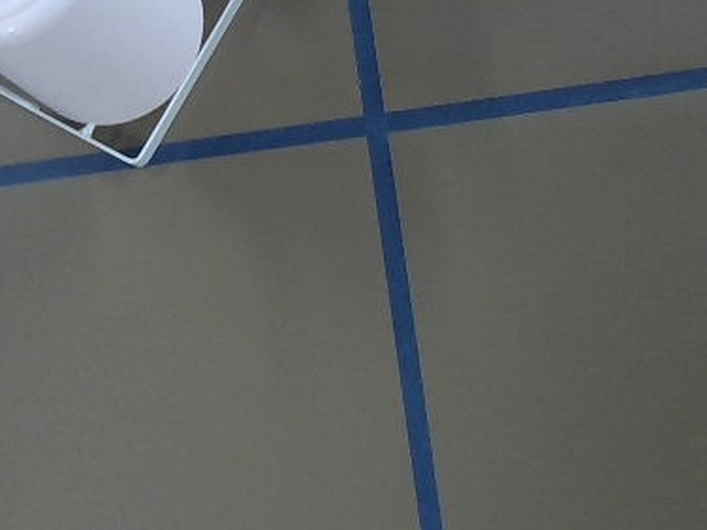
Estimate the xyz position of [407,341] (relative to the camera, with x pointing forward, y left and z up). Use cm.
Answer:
(40.6, -2.5, -3.5)

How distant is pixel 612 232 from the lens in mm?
408

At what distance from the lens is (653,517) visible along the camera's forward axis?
40.6cm

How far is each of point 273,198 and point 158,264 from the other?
0.062 metres

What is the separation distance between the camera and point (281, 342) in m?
0.405

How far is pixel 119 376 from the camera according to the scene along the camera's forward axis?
404 millimetres

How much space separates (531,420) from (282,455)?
0.376ft

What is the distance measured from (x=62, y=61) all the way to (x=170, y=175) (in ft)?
0.460

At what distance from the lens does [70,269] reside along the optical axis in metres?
0.405

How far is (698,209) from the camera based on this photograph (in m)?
0.408

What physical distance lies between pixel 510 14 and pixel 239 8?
0.127 m

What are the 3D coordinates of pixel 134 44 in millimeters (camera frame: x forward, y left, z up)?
(283, 72, 73)

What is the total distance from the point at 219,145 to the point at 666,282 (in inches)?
8.51

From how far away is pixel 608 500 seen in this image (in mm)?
406

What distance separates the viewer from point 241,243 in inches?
15.99

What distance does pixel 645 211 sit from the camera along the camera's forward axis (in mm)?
408

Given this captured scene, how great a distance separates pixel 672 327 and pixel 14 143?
317 millimetres

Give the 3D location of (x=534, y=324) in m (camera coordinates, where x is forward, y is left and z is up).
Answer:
(0.407, -0.083, -0.027)
